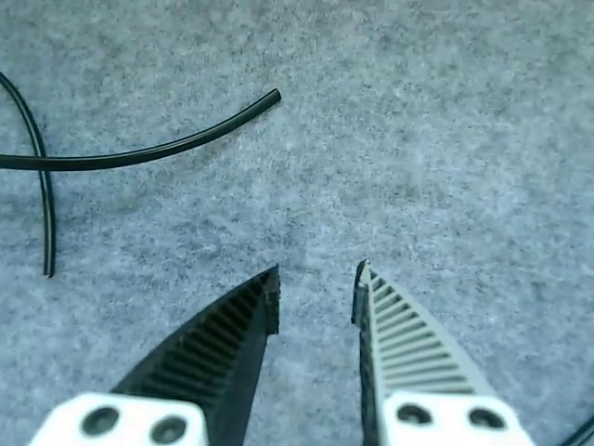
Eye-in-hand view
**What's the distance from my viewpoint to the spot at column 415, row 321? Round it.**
roughly 0.10m

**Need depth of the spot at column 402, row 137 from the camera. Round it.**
roughly 0.15m

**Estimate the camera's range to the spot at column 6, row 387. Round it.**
roughly 0.15m

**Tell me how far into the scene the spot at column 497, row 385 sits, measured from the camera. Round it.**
roughly 0.14m

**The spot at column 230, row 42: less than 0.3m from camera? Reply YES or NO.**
YES

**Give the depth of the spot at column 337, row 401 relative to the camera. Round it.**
roughly 0.14m

